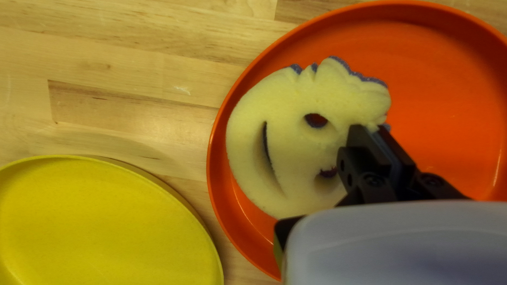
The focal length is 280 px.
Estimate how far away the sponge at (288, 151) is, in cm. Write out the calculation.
Physical size ≈ 10.2 cm
Endpoints: (259, 208), (338, 59)
Size in the image = √((338 − 259)² + (208 − 59)²) = 169 px
Distance = focal length × physical size ÷ size in the image = 280 × 10.2 ÷ 169 = 16.9 cm
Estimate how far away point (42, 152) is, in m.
0.252
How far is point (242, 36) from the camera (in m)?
0.207
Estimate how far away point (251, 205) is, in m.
0.254
